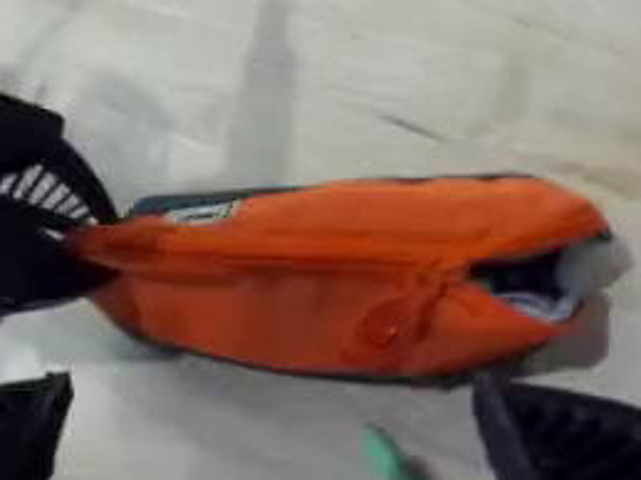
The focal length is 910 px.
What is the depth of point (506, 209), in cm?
33.8
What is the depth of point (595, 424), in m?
0.154
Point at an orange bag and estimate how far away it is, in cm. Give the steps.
Pixel: (305, 278)
Edges: (336, 185), (340, 375)
Size in the image = sqrt((340 - 336)^2 + (375 - 185)^2) = 190 px
Physical size: about 7.9 cm
Distance from the camera = focal length * physical size / size in the image = 910 * 7.9 / 190 = 37.8 cm
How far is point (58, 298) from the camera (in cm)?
37.4
